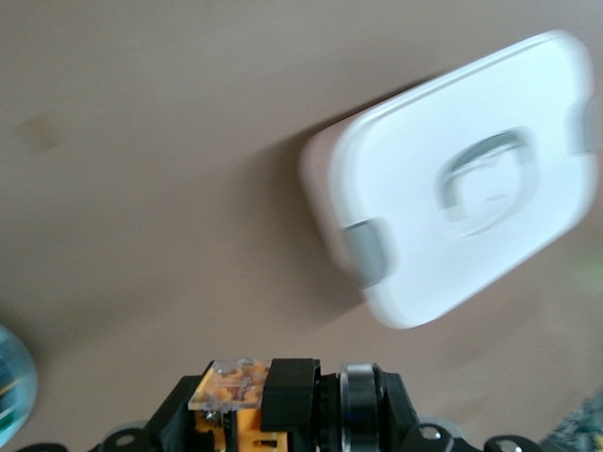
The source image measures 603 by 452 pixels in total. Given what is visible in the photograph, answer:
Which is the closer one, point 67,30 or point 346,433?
point 346,433

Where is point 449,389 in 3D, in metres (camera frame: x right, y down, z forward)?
(0.264, 0.291, 0.706)

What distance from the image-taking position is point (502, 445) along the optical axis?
0.099m

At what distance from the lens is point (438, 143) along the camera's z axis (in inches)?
15.47

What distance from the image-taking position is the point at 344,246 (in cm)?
38.0

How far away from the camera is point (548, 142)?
1.470ft

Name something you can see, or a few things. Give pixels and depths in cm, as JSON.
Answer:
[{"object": "orange switch", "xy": [256, 415], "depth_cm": 13.2}]

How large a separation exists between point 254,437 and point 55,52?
1.306ft

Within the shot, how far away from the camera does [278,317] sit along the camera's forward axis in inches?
21.00

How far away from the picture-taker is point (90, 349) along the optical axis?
0.448m

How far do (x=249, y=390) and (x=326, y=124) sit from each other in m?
0.407

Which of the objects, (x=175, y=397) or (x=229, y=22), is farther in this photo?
(x=229, y=22)

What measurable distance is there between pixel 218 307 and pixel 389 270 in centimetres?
21.8

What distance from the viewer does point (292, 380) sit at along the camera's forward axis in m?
0.141

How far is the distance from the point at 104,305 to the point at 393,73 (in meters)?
0.442

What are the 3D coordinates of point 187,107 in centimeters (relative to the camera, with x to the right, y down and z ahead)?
(-12.0, -12.4, 43.6)

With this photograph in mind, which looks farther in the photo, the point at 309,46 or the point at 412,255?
the point at 309,46

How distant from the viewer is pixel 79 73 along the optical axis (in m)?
0.392
